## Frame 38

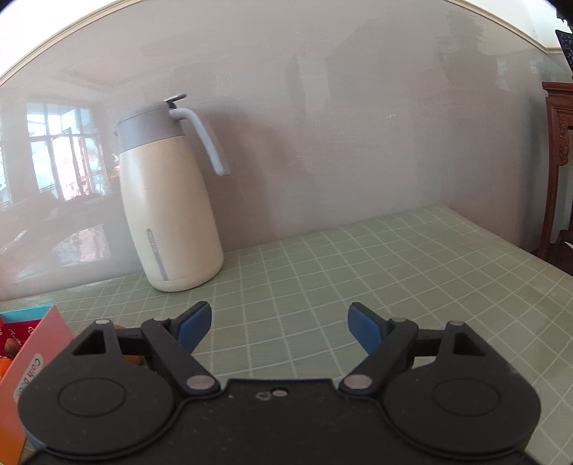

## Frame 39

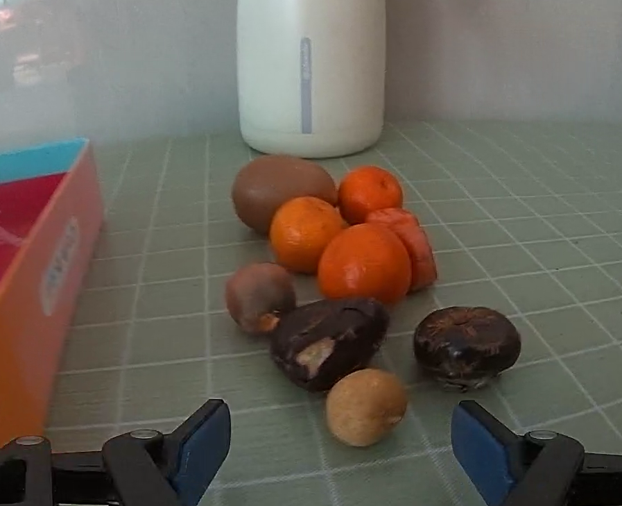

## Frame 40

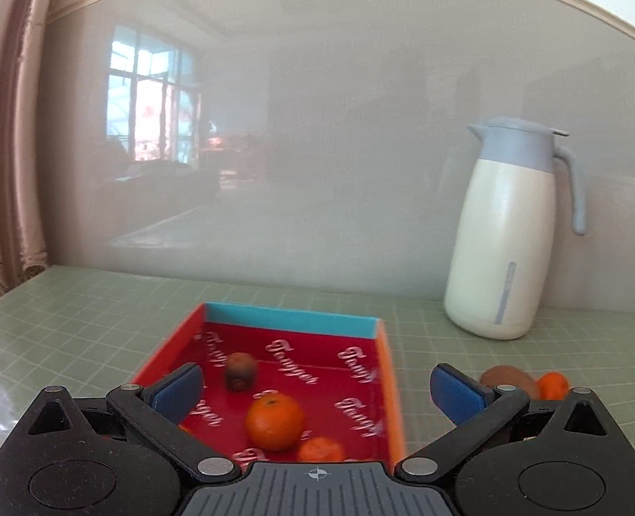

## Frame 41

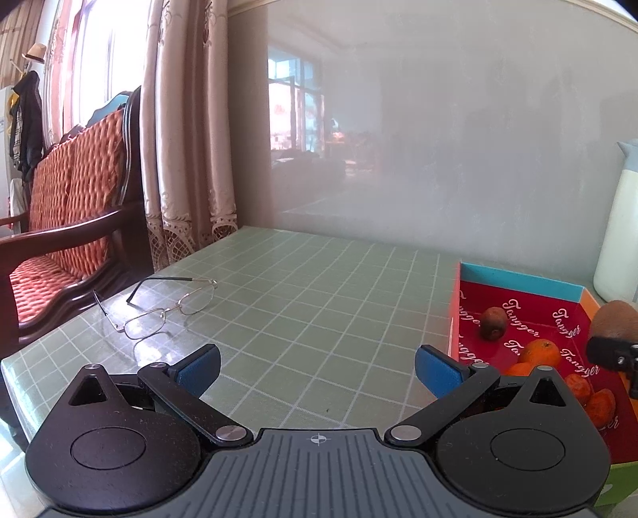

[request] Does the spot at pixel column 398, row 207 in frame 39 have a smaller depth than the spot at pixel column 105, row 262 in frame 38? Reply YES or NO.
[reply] YES
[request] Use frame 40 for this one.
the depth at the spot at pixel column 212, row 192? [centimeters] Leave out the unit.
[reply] 51.0
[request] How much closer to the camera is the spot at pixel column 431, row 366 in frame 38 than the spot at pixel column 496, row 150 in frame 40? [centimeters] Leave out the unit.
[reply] 28.9
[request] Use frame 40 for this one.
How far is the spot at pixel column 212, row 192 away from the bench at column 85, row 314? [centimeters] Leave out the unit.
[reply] 25.8
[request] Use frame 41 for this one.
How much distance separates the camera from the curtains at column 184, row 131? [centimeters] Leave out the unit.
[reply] 51.8
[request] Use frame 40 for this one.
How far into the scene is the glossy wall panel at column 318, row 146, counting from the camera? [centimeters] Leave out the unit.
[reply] 47.3
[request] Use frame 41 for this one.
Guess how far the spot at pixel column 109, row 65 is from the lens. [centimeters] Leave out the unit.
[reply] 82.1
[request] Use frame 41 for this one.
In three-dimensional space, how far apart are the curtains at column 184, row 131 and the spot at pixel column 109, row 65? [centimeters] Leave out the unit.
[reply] 96.2
